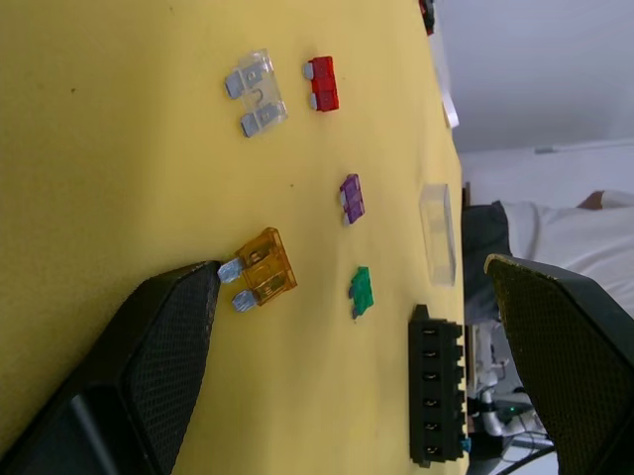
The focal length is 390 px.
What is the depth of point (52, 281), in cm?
6.2
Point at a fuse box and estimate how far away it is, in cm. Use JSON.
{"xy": [437, 395], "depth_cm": 26.6}
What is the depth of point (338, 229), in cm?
16.7
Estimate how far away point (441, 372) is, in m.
0.269
